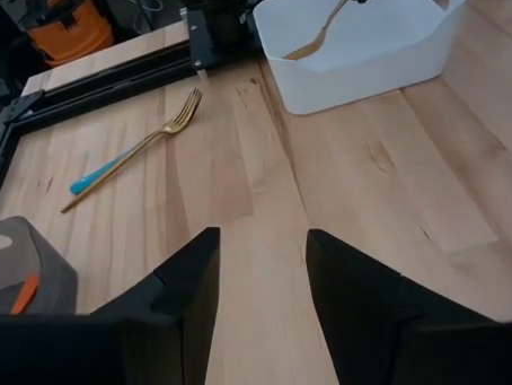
For the gold fork at [178, 123] to get to the blue handle at [80, 185], it must be dragged across the image to the left.
Sliding the gold fork at [178, 123] over to the blue handle at [80, 185] would move it in the image in this vertical direction: down.
